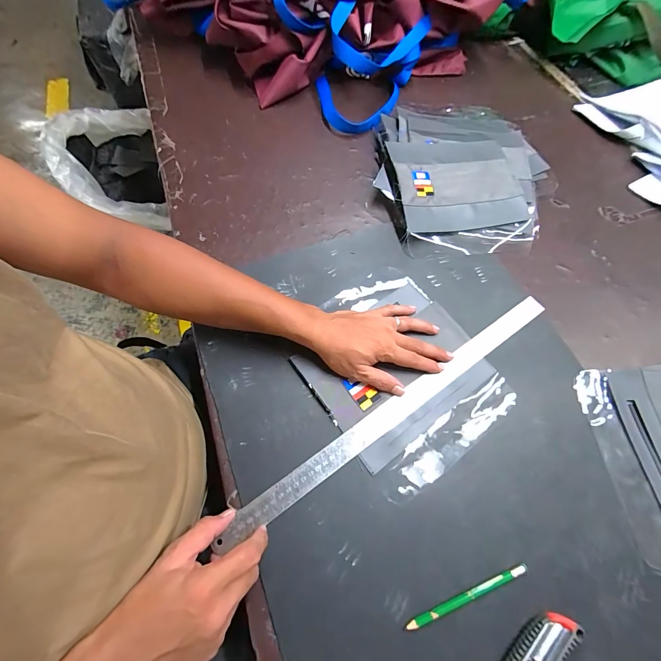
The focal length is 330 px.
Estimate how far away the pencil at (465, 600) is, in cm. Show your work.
Edges: (404, 629), (526, 566)
Physical size across the line of sight ~ 13.8 cm
Apparent size = sqrt((526 - 404)**2 + (629 - 566)**2) = 137 px
Depth = focal length * physical size / apparent size = 330 * 13.8 / 137 = 33.2 cm
